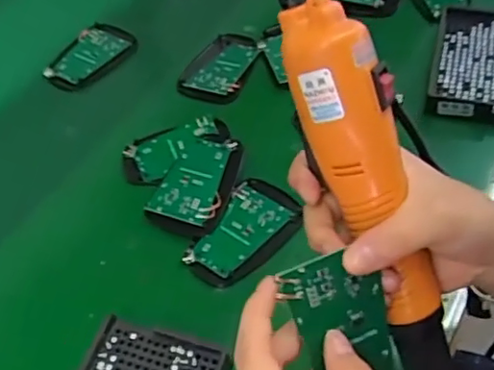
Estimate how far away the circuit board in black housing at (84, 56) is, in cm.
63.9
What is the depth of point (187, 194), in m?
0.493
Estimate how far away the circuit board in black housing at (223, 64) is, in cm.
60.9
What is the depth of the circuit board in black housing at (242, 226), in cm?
47.6
